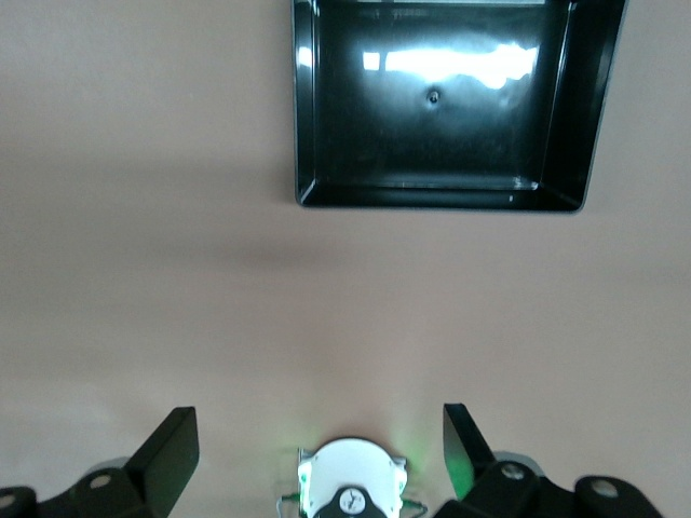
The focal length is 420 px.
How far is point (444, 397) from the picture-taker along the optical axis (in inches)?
26.23

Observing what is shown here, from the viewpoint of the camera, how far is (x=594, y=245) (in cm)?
56.8

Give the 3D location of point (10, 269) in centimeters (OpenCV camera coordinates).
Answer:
(-50.5, 1.3, 61.8)

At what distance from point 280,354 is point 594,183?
50.5cm

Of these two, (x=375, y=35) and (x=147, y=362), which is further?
(x=147, y=362)

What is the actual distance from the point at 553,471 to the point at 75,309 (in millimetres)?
827

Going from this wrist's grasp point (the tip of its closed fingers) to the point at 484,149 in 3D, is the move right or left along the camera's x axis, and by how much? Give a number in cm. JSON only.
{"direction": "right", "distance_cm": 18.5}

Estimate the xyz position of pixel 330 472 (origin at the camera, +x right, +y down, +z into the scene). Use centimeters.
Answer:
(-2.8, 33.8, 66.4)

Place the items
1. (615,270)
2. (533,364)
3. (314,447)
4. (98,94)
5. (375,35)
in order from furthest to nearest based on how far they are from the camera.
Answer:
1. (314,447)
2. (533,364)
3. (615,270)
4. (98,94)
5. (375,35)

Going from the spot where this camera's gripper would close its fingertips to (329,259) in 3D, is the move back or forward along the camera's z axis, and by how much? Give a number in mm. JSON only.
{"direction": "forward", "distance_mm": 430}

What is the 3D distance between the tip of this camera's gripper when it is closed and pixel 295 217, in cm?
43.2

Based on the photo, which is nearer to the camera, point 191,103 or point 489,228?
point 191,103

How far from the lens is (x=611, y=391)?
648 millimetres

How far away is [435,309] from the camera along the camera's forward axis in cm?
61.2

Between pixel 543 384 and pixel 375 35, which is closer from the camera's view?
pixel 375 35

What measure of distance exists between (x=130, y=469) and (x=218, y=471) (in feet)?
2.390

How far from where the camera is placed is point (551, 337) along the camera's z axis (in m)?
0.619

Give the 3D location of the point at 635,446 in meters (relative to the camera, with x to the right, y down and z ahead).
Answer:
(0.474, 0.306, 0.683)

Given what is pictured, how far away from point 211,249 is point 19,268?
29.6 centimetres

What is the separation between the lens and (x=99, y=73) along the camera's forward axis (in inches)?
20.38

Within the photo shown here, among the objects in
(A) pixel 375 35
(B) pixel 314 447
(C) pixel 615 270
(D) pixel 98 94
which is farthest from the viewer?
(B) pixel 314 447

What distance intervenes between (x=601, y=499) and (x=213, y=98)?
1.809ft

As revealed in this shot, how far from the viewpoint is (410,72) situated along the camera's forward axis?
50.4cm

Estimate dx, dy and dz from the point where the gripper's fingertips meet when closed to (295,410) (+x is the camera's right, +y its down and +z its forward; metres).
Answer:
(-0.077, 0.188, 0.524)

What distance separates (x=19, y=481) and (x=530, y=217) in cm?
100.2

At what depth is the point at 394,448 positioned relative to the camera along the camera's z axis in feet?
2.321

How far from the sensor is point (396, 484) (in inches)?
27.09
